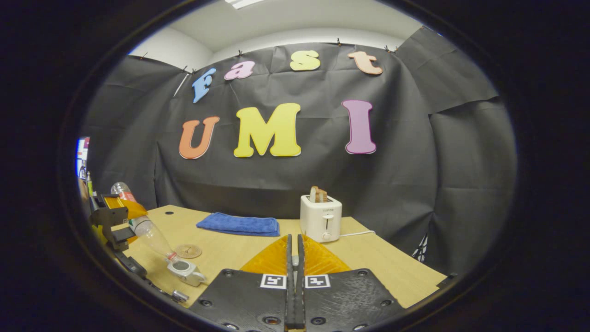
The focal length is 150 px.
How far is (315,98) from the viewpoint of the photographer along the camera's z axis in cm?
61.9

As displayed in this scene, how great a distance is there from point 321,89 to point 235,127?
0.487m

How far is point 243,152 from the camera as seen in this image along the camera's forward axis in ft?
2.300

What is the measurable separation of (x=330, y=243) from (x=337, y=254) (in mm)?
74

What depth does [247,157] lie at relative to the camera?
698mm

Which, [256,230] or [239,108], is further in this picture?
[239,108]

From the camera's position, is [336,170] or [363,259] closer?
[363,259]

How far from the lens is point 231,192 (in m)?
0.710

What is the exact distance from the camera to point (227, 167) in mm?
716

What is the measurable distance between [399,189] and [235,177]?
76.7cm

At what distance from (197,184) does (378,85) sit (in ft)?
3.646

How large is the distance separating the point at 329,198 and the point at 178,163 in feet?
2.956

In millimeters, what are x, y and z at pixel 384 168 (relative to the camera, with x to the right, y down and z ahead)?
(398, -56, 563)

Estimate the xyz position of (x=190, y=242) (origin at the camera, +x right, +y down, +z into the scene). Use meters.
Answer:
(-0.351, 0.247, 0.393)

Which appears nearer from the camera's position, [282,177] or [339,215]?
[339,215]

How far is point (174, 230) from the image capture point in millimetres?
455

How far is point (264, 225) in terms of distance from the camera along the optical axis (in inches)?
23.01

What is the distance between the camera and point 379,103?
51.6 centimetres

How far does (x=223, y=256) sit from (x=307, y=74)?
0.967 meters

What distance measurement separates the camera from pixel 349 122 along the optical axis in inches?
22.63

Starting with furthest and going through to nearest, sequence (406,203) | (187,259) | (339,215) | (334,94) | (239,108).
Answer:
(239,108)
(334,94)
(406,203)
(339,215)
(187,259)

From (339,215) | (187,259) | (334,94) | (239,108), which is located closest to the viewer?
(187,259)

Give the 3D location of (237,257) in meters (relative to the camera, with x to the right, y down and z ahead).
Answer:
(-0.156, 0.251, 0.363)
